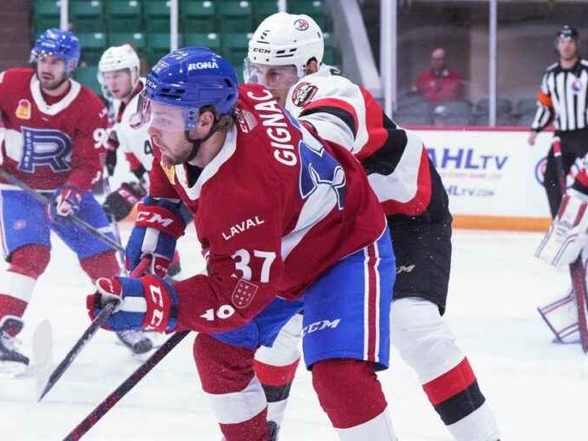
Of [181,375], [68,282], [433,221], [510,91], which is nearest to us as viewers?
[433,221]

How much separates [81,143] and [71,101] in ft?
0.47

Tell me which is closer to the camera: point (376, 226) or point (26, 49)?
point (376, 226)

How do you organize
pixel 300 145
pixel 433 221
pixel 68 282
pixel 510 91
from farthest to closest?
pixel 510 91 > pixel 68 282 > pixel 433 221 > pixel 300 145

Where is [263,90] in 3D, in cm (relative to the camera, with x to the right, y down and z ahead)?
(-5, -23, 439)

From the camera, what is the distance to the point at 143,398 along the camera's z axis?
268 inches

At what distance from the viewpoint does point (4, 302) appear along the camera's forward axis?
7549 millimetres

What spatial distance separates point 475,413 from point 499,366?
9.07 feet

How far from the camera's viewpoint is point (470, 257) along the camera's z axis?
12.4 m

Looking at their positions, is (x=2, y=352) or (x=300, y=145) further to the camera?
(x=2, y=352)

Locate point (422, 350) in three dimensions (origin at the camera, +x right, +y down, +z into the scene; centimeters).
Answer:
(26, 26, 495)

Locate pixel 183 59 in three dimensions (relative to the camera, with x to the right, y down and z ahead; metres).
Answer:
(-0.18, -0.26, 4.01)

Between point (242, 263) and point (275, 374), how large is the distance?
5.00 ft

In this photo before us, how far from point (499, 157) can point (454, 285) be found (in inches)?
147

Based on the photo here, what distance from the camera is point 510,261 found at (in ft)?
40.0

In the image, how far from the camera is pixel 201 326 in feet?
13.2

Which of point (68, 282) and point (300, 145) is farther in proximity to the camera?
point (68, 282)

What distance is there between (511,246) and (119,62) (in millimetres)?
4061

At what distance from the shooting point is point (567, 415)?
255 inches

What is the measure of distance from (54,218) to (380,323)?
362cm

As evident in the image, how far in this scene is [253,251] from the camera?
3914mm

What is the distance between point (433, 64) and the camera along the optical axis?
17217 mm

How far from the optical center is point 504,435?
6108 mm
